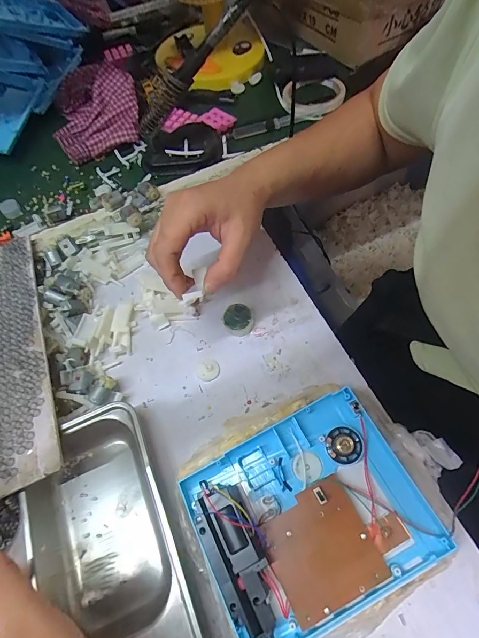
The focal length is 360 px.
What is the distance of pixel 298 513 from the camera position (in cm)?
27.1

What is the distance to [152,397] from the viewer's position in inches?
14.42

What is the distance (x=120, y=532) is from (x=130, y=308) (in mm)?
222

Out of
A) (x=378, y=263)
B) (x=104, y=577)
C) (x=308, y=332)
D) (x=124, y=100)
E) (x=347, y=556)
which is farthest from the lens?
(x=378, y=263)

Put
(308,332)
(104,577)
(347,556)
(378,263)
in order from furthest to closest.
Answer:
1. (378,263)
2. (308,332)
3. (104,577)
4. (347,556)

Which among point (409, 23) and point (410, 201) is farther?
point (410, 201)

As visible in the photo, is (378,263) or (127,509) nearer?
(127,509)

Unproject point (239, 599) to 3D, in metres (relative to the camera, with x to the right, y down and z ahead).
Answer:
(0.000, 0.191, 0.241)

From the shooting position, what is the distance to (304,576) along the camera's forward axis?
0.254 m

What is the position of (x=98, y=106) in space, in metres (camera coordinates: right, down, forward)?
(-0.217, -0.327, 0.547)

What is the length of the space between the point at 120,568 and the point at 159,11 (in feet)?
3.761

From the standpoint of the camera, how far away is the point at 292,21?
0.656m

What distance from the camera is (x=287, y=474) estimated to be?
291 millimetres

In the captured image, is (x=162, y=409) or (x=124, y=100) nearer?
(x=162, y=409)

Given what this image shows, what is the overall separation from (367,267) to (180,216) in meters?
0.852

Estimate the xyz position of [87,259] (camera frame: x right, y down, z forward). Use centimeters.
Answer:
(-18.3, -7.2, 43.0)

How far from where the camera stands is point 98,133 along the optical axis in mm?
536

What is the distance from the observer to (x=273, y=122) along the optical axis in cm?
54.4

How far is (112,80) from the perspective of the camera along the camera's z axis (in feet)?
1.876

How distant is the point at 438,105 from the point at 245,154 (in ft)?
0.951

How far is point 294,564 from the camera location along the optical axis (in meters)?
0.257

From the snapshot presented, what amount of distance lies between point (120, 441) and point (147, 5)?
100.4cm

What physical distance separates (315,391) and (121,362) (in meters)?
0.208
